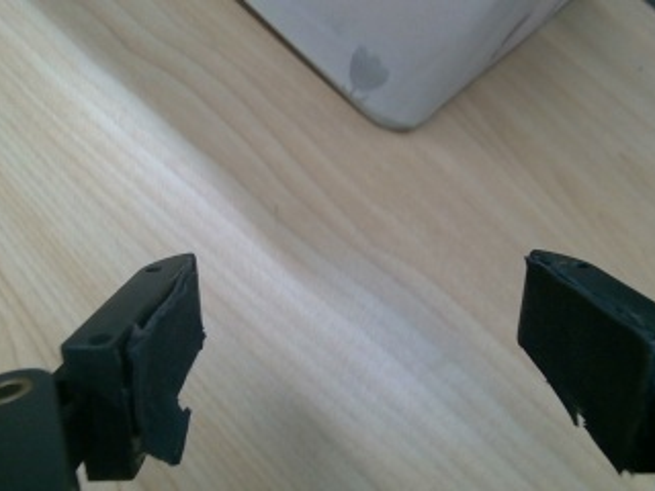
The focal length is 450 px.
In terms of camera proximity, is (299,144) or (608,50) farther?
(608,50)

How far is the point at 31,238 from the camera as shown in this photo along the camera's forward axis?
14.4 centimetres

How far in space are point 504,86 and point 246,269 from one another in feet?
0.606

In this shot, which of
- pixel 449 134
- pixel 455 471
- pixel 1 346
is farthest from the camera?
pixel 449 134

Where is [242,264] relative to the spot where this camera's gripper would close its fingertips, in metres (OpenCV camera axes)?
(-0.039, -0.002, 0.049)

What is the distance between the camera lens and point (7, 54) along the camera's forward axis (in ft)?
0.553

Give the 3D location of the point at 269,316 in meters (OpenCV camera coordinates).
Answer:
(-0.020, 0.025, 0.156)

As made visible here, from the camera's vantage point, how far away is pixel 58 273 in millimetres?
142

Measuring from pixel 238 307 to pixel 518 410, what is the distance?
113 mm

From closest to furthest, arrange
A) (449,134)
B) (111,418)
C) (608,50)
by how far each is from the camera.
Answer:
(111,418) < (449,134) < (608,50)

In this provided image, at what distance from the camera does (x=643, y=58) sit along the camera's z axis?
0.311 meters

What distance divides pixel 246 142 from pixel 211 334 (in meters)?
0.081

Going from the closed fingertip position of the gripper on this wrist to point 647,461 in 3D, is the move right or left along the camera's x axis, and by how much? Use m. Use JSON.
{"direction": "right", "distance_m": 0.040}

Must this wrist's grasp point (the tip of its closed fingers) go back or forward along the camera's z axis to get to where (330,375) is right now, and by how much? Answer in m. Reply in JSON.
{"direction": "forward", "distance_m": 0.041}

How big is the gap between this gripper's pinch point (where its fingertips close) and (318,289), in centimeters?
5.5

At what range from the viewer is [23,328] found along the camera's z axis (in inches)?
5.21

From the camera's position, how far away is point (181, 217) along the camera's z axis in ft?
0.530

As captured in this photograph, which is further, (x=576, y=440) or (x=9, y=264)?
(x=576, y=440)

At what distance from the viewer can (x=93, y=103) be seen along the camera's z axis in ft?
0.559

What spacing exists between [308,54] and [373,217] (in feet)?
0.273

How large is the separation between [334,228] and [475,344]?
7.2 cm

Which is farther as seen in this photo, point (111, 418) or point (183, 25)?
point (183, 25)

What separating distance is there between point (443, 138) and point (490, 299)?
8.3 centimetres

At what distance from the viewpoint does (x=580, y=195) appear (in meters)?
0.231

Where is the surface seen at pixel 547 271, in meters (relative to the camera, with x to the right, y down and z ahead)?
(0.044, 0.005, 0.088)

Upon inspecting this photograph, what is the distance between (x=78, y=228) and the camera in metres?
0.149

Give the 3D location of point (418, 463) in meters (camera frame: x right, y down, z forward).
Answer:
(0.031, 0.074, 0.150)
